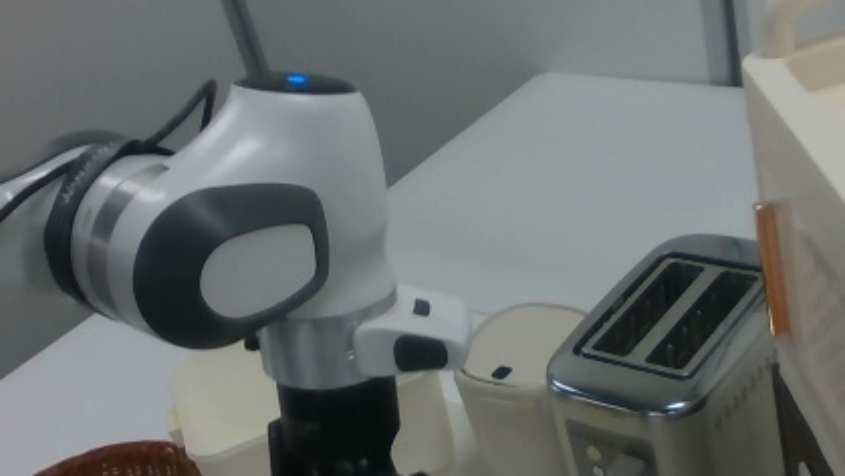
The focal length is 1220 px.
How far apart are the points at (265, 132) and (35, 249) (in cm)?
14.8
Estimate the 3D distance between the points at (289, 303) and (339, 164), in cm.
8.2
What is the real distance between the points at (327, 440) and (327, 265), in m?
0.120
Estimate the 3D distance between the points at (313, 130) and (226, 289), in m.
0.101
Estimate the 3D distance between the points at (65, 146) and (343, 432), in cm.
23.3
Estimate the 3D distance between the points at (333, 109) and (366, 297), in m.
0.113
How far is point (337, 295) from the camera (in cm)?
70.5
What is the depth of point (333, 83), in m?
0.683
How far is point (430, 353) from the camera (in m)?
0.729
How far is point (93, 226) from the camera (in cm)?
64.2
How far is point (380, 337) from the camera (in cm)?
72.0
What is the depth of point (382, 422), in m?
0.759
